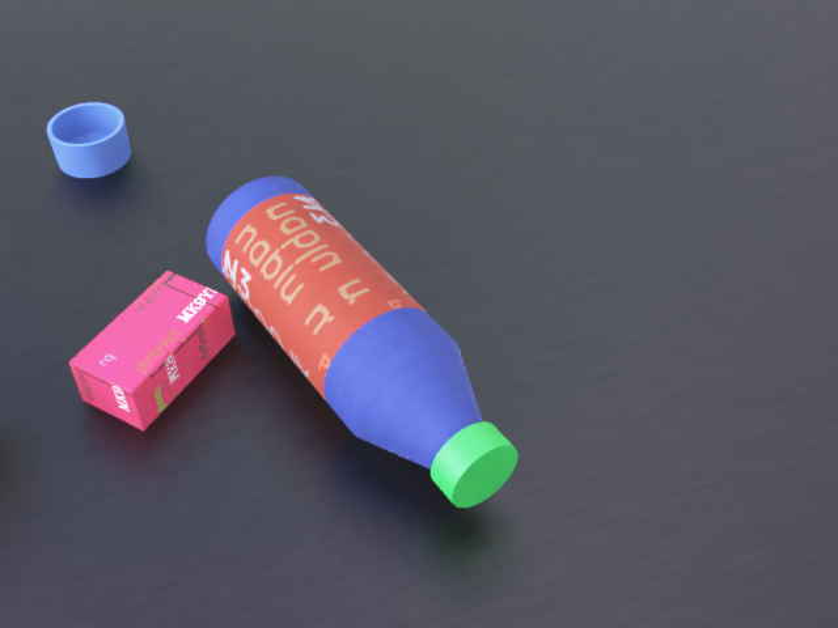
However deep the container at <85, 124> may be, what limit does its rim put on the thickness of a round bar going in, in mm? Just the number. 35
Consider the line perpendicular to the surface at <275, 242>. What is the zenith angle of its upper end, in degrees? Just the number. 24
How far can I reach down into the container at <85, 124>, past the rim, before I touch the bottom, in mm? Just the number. 17
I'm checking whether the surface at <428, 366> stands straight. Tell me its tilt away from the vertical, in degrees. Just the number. 66
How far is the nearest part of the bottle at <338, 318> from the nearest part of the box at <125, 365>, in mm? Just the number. 5
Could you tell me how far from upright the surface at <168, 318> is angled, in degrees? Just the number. 90
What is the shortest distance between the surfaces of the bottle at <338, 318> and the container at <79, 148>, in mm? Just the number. 112
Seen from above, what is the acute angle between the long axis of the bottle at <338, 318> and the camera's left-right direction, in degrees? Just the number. 55
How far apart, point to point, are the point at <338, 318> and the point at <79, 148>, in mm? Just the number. 210
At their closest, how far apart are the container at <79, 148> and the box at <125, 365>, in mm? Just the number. 113
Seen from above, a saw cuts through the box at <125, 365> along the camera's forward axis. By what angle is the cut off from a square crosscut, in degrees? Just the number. 60
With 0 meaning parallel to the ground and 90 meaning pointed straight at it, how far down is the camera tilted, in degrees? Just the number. 46
